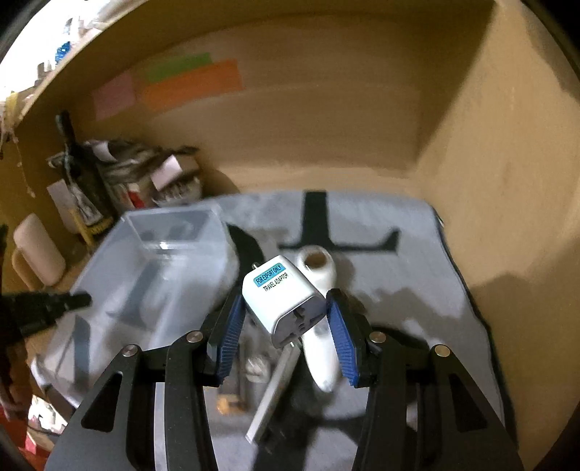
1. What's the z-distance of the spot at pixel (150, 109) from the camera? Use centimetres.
35
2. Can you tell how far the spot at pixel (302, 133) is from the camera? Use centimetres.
37
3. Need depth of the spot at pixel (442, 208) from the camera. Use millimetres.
274
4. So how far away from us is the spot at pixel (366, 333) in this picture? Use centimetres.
8
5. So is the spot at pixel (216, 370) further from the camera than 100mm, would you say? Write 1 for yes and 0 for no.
0
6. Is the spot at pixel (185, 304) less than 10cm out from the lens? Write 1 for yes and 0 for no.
0
